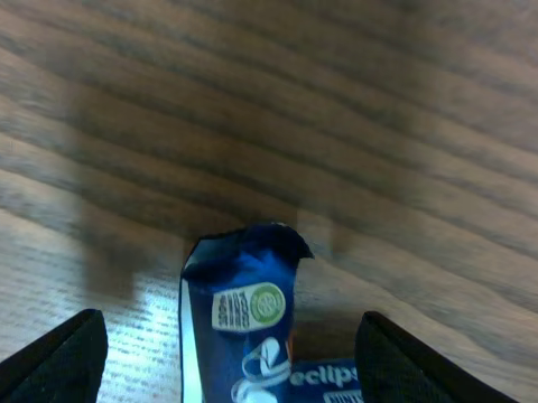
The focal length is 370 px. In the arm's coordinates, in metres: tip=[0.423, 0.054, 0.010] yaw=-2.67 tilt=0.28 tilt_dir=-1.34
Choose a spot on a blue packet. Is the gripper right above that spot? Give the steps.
Blue packet: pixel (241, 263)
Where the gripper would land: (224, 330)
Gap right in the image ≈ 0.003 m
Gap up in the image ≈ 0.020 m
Image right, in the arm's axes = (cos(yaw), sin(yaw)) = (cos(-2.67), sin(-2.67)) = (-0.891, -0.454)
Image up, in the arm's axes = (-sin(yaw), cos(yaw)) = (0.454, -0.891)
Move = gap right × image right + gap up × image up = 0.003 × (-0.891, -0.454) + 0.020 × (0.454, -0.891) = (0.006, -0.019) m
Goal = tip + move = (0.423, 0.054) + (0.006, -0.019) = (0.429, 0.035) m
Length of the move = √(0.006² + (-0.019)²) = 0.01992 m
Lined up (within 0.02 m)? 0.01992 < 0.02, so yes
